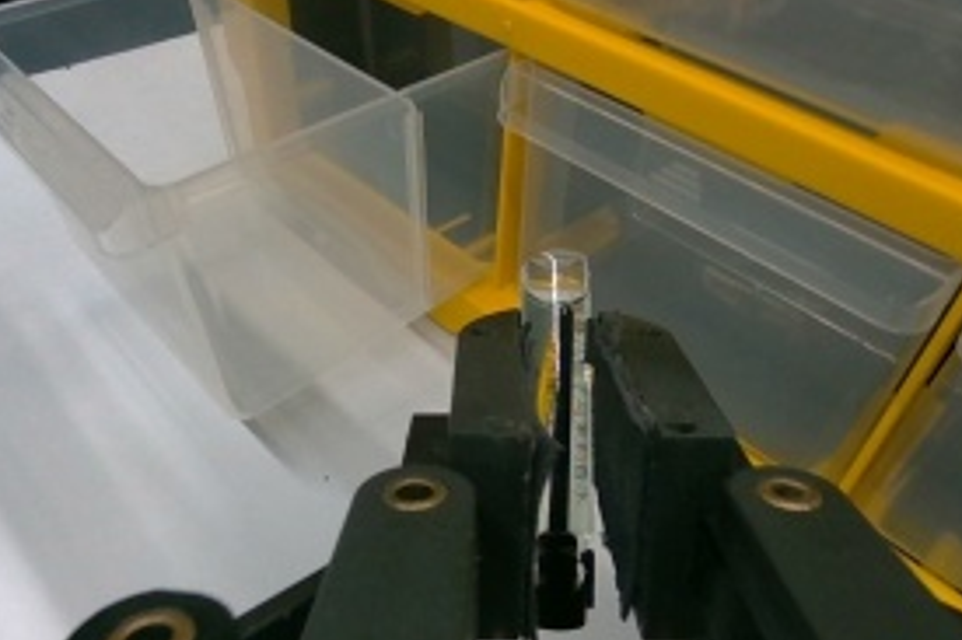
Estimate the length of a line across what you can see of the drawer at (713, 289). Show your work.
Actual span ≈ 11.1 cm
Edges: (526, 201), (896, 376)
Span in the image = √((896 − 526)² + (376 − 201)²) = 409 px
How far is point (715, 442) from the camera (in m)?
0.074
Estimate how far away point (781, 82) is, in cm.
15.4
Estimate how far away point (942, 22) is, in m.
0.129
